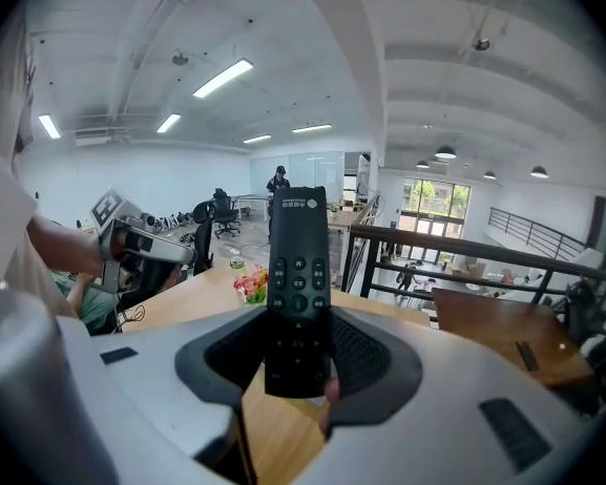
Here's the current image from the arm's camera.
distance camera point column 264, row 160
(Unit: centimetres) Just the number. 562.8
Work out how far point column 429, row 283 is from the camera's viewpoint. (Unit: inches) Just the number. 166.9
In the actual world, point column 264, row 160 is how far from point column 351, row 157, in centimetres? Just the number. 330.7
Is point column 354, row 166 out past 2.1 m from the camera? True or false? true
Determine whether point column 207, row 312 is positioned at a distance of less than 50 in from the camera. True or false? true
